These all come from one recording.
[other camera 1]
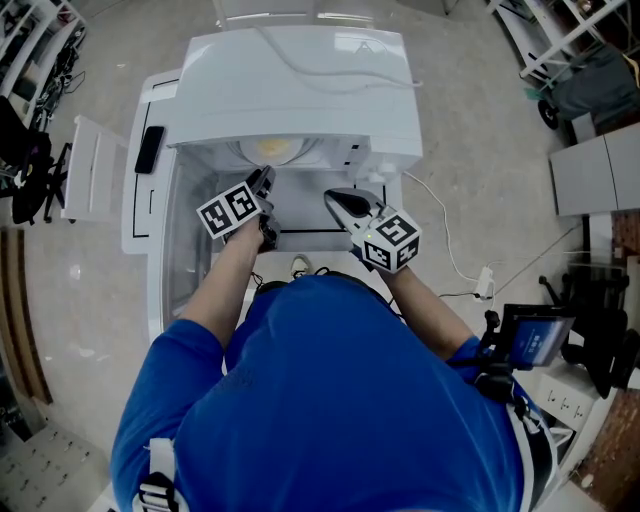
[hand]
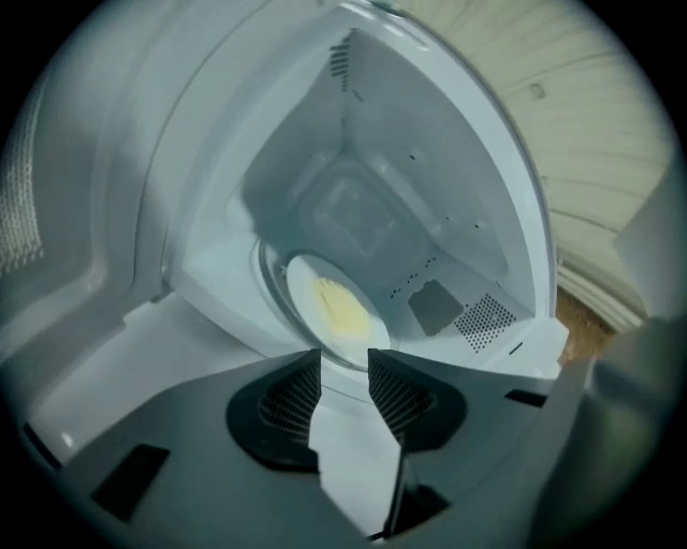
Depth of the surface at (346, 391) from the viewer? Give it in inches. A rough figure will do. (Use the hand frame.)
6 in.
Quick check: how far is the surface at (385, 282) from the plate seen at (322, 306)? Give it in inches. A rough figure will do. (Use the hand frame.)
10 in.
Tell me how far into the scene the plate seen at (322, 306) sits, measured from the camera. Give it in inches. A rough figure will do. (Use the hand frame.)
6 in.
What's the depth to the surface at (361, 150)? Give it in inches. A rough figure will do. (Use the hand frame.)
8 in.
